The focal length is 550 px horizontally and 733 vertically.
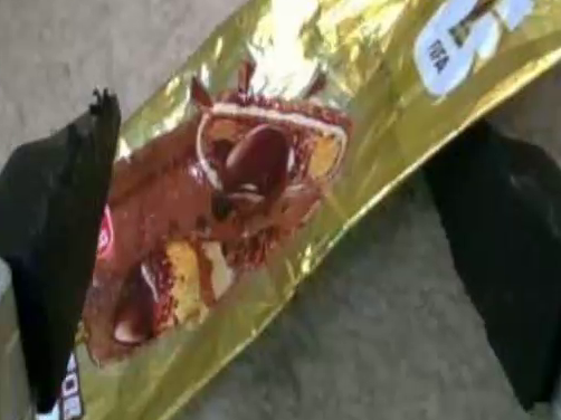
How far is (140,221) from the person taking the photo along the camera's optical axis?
149 millimetres

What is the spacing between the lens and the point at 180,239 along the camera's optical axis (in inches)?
5.66

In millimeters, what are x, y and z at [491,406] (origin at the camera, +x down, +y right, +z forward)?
(31, 44, 124)

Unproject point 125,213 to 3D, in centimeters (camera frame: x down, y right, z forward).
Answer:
(0.1, -4.4, 15.2)

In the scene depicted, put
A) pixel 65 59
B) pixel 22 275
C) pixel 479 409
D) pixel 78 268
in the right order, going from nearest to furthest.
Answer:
1. pixel 22 275
2. pixel 78 268
3. pixel 479 409
4. pixel 65 59

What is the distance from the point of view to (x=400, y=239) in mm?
137

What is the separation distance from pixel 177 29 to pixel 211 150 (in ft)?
0.172

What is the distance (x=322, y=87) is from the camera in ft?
0.428

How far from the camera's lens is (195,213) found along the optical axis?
0.143 meters

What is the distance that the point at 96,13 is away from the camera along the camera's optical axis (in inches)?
7.80

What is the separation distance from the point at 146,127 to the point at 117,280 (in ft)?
0.110

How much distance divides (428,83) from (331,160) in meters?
0.026

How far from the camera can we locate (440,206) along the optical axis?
0.124 metres

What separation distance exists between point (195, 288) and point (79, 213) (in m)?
0.044

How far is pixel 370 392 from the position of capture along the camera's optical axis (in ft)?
0.443

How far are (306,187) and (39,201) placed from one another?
62 mm

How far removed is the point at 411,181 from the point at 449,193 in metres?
0.020

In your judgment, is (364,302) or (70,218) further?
(364,302)

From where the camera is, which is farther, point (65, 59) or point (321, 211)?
point (65, 59)

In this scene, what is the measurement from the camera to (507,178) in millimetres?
99

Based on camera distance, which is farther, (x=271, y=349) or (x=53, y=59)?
(x=53, y=59)

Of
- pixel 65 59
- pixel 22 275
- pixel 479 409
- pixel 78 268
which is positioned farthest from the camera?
pixel 65 59

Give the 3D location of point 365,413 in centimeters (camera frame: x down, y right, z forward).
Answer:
(3.6, 2.0, 13.5)
